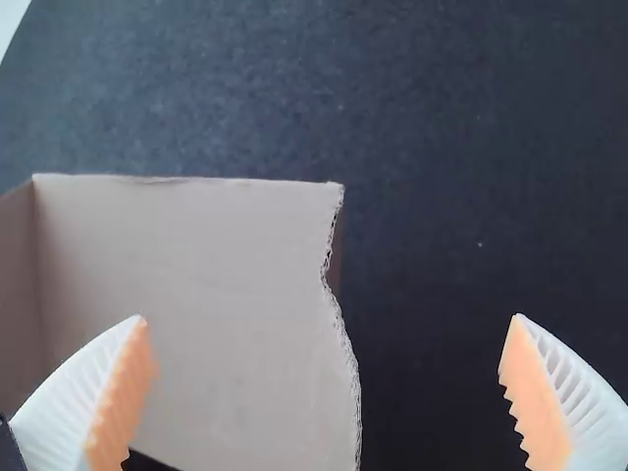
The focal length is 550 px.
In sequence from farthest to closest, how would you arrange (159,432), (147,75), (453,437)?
(147,75)
(453,437)
(159,432)

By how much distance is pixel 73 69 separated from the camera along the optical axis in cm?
45.1

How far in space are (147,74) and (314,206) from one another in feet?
0.98

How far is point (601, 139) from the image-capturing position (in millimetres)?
261

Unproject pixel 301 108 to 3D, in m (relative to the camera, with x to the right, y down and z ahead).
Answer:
(-0.013, -0.089, 0.337)

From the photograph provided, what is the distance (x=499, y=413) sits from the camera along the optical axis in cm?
25.2

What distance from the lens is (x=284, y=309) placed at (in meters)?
0.18

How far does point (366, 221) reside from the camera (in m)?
0.30

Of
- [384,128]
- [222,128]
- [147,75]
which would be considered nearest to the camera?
[384,128]

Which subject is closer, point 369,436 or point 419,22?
point 369,436

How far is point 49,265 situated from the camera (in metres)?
0.21

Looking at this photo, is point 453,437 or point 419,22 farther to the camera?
point 419,22

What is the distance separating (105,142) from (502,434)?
35.8 centimetres

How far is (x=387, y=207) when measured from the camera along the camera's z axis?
301 mm

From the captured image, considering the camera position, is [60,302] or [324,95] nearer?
[60,302]

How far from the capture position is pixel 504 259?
0.27 m

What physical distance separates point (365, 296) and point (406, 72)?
140mm

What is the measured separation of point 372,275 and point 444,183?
64mm

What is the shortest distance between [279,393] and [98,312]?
3.31 inches

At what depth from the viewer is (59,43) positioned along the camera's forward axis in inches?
18.81

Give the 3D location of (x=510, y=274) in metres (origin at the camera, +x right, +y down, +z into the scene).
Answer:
(0.098, 0.014, 0.267)

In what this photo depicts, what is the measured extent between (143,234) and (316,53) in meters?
0.20

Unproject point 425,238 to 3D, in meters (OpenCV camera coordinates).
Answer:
(0.056, -0.005, 0.289)
